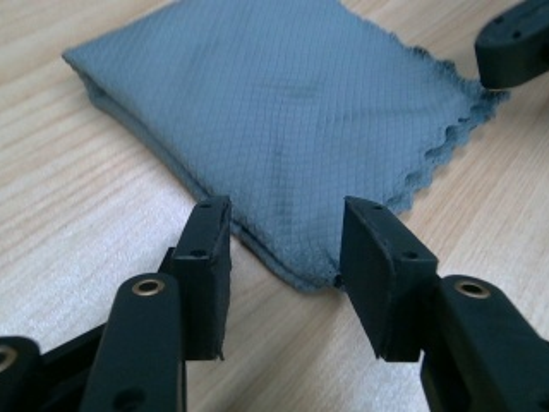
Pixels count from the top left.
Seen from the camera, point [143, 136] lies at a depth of 0.119 metres.
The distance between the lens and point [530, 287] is 0.125 metres.
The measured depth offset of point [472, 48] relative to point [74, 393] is 0.131 metres.
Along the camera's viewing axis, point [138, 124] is 0.118 metres out.
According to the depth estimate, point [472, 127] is 0.155 metres from the camera.
